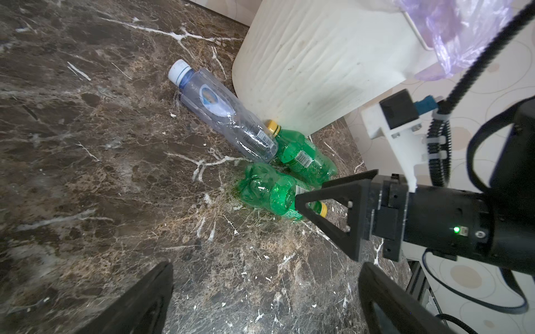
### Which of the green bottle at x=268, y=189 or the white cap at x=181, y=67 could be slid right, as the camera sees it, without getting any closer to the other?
The green bottle.

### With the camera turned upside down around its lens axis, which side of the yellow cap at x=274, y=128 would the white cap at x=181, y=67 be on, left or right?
Right.

